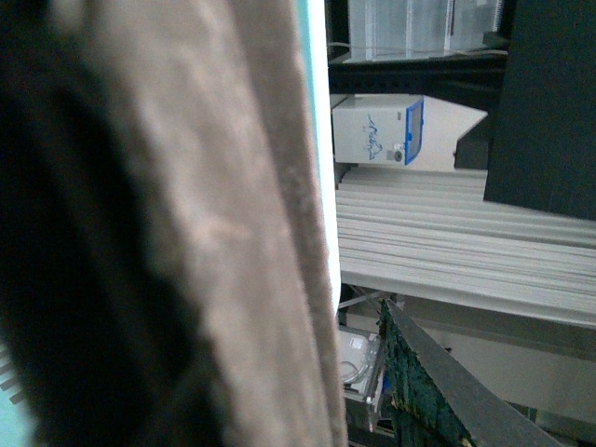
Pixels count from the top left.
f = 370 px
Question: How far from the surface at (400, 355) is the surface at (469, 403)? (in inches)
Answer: 0.7 inches

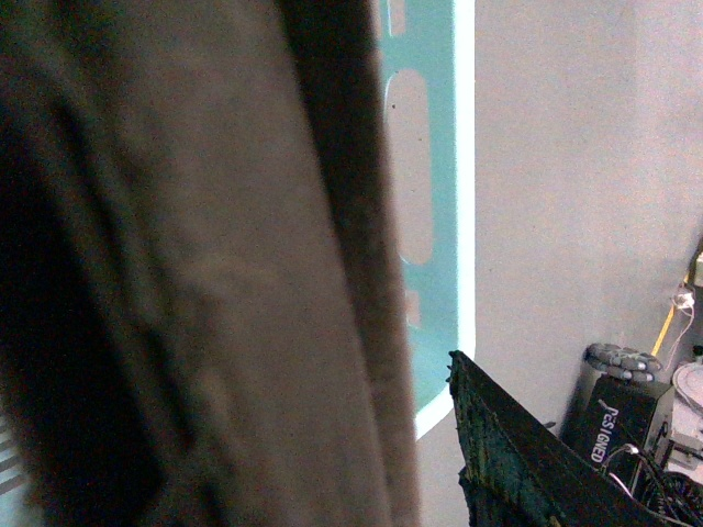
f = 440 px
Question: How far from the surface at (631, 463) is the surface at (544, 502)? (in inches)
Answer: 40.6 inches

